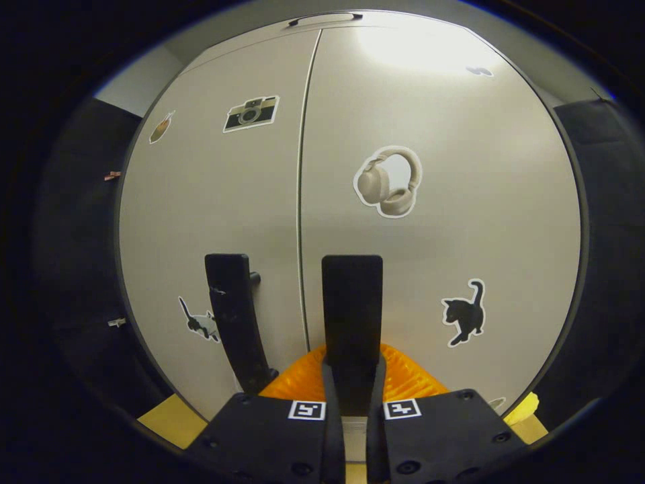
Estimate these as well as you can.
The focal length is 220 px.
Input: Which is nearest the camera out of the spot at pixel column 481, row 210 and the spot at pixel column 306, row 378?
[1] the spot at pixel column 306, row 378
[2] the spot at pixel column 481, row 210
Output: [1]
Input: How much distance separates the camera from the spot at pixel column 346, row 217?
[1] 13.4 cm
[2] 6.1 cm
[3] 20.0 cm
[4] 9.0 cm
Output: [1]
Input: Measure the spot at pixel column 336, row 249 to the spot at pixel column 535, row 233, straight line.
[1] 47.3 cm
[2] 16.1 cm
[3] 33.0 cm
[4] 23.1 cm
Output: [2]
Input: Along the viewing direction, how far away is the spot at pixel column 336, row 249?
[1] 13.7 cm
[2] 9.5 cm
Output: [1]
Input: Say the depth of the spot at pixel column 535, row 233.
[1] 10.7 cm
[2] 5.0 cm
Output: [1]
